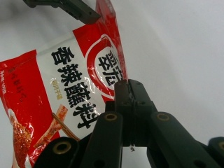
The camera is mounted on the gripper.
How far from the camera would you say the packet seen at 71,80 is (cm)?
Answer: 18.7
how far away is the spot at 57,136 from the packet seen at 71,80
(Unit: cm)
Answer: 6.6
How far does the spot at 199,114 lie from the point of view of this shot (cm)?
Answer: 16.0
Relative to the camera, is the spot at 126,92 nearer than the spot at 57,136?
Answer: yes
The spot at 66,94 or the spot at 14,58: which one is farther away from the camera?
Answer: spot at 14,58
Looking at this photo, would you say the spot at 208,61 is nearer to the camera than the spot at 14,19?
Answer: yes
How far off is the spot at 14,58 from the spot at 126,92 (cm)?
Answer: 19.1
